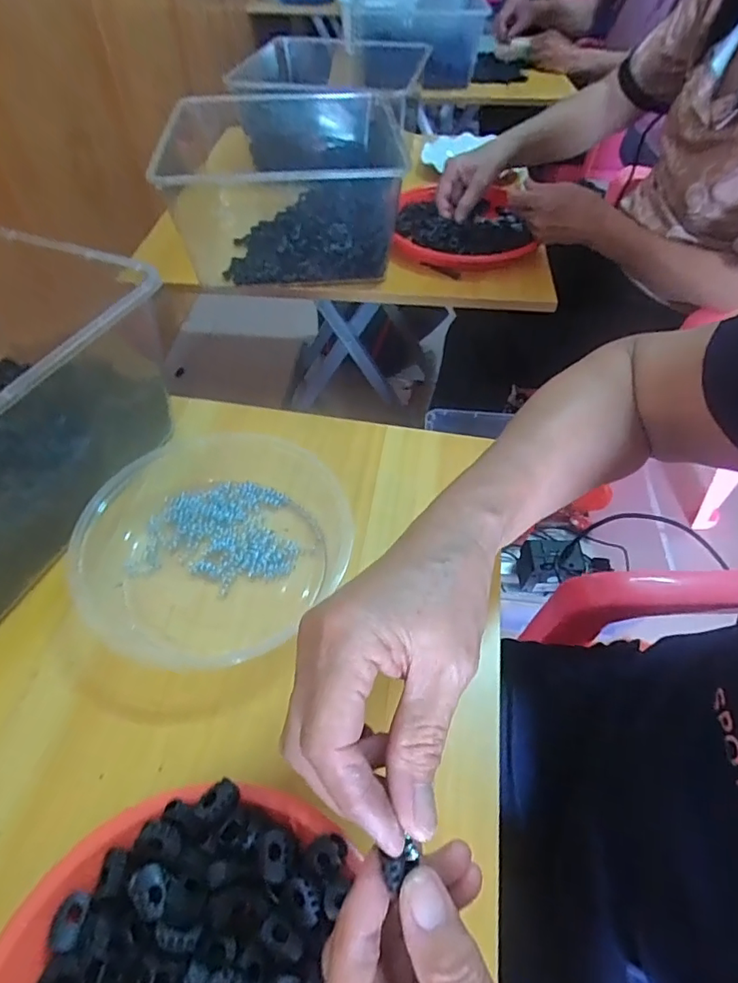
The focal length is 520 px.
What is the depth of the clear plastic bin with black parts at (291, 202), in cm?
73.6
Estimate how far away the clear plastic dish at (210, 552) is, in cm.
38.5
